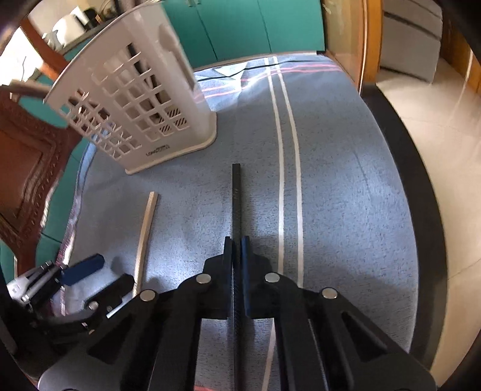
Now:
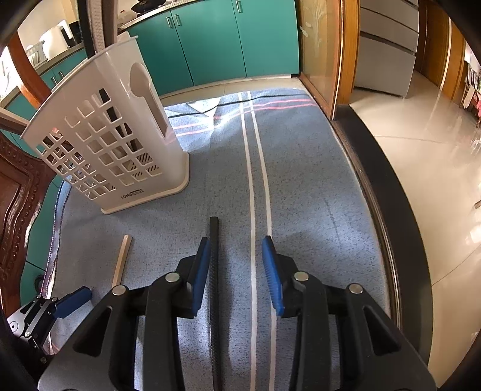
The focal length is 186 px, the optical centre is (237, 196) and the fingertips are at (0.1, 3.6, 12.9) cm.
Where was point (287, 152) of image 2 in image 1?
[315, 108]
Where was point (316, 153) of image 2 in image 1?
[344, 110]
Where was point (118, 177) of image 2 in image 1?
[144, 132]
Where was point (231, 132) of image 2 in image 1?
[258, 91]
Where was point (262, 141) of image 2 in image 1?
[290, 98]
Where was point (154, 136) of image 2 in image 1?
[182, 88]
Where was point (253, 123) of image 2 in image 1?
[281, 83]
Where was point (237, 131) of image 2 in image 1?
[264, 91]
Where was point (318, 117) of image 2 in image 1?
[345, 81]
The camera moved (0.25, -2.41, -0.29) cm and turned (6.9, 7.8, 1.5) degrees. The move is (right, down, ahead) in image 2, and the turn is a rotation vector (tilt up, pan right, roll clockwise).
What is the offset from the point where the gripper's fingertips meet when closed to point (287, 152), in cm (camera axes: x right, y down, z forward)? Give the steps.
In image 1: (315, 108)
Lens distortion: too large to triangulate
Depth ≈ 17.8 cm
Right of the camera ≈ 5.0 cm
Down from the camera ≈ -4.4 cm
Offset = (right, down, depth) - fingertips = (5.0, -4.4, 17.8) - (0.1, 3.6, 12.9) = (4.9, -8.0, 4.9) cm
Between the fingers? no
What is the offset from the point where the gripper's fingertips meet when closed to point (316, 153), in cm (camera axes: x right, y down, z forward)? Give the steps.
In image 1: (344, 110)
Lens distortion: too large to triangulate
Depth ≈ 16.8 cm
Right of the camera ≈ 7.8 cm
Down from the camera ≈ -4.2 cm
Offset = (right, down, depth) - fingertips = (7.8, -4.2, 16.8) - (0.1, 3.6, 12.9) = (7.7, -7.8, 3.9) cm
Between the fingers? no
